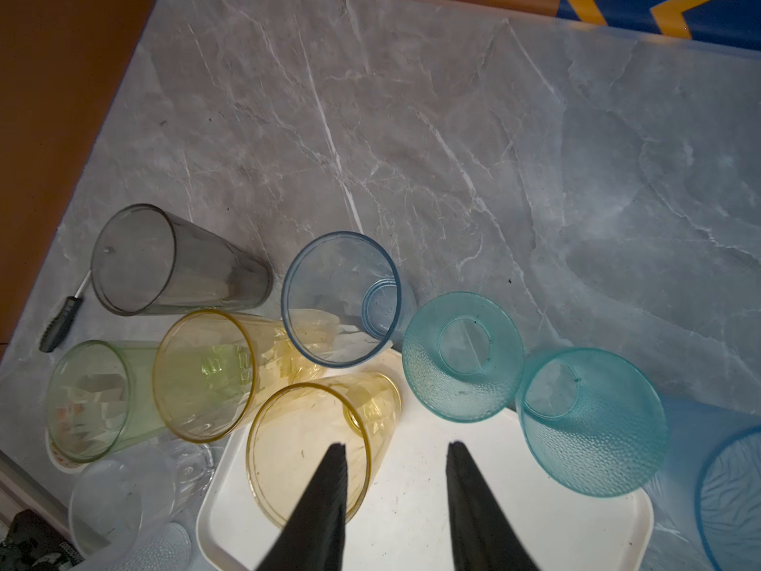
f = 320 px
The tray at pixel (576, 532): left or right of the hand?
right
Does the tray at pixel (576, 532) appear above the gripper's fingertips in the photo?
no
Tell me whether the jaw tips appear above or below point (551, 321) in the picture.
below
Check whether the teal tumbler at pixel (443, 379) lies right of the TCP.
yes
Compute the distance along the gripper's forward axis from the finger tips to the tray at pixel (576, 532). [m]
0.09 m
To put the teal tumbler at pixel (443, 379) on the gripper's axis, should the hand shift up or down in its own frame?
down
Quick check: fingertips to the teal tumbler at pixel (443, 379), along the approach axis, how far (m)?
0.10 m
